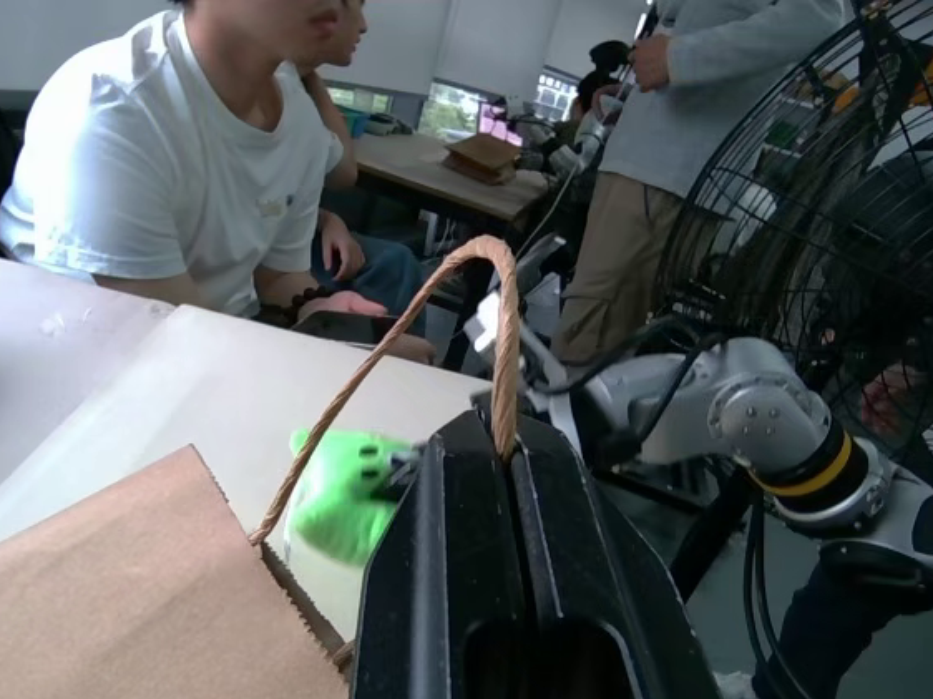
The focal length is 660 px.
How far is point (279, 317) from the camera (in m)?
0.94
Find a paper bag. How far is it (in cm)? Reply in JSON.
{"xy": [122, 651], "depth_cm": 15.4}
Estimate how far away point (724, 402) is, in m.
0.35
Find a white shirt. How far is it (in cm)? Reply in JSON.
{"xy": [143, 181], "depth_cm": 70.7}
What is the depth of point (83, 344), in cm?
53.2
